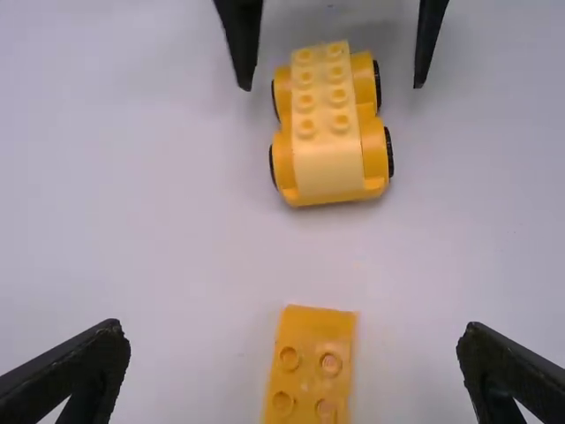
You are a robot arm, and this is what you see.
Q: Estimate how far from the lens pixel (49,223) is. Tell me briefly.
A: Looks like 226 millimeters.
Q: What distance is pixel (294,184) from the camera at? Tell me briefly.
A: Its depth is about 169 millimeters.
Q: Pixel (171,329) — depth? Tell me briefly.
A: I'd estimate 176 millimeters.
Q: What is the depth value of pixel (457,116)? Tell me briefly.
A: Somewhere near 193 millimeters.
